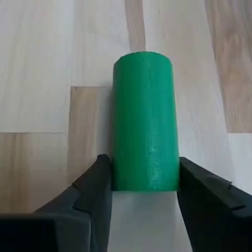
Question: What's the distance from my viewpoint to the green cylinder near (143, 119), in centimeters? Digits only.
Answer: 9.1

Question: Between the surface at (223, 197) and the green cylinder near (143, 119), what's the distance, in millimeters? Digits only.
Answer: 40

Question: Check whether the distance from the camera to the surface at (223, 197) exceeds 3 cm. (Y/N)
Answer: Y

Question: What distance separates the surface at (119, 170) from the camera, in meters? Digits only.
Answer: 0.091

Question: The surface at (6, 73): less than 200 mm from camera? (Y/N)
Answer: Y

